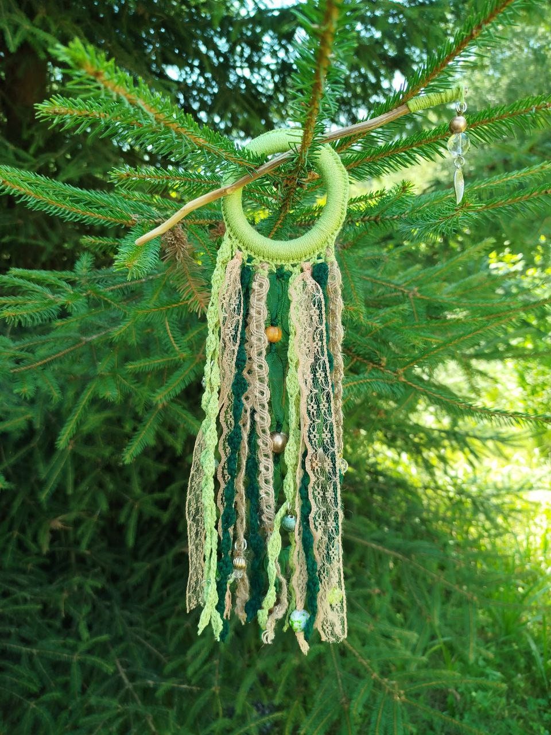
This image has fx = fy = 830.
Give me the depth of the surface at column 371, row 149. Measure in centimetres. 50.0cm.
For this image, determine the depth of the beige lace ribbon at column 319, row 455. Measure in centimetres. 50.8cm.
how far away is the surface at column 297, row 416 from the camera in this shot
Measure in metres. 0.520m.
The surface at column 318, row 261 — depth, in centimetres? 50.4cm.
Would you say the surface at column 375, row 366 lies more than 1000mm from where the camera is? No.
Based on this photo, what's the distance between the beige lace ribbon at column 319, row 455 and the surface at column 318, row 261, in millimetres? 118mm.
